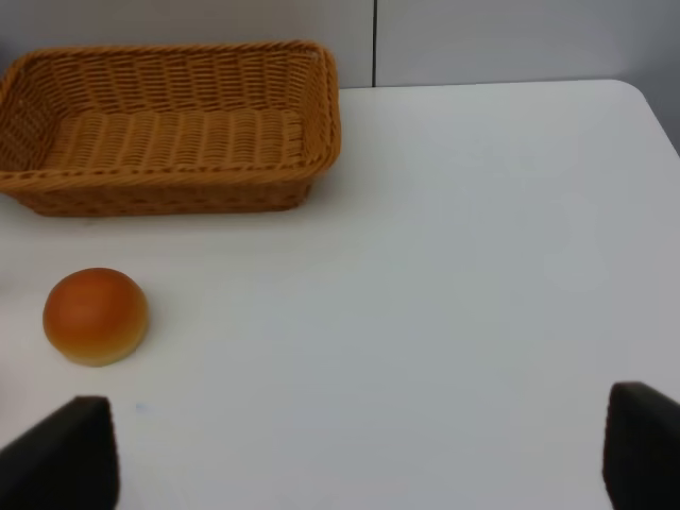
- How big is the gap between the gripper tips and the peach-like fruit?
1. 13.6 inches
2. 6.5 inches
3. 3.1 inches
- 1
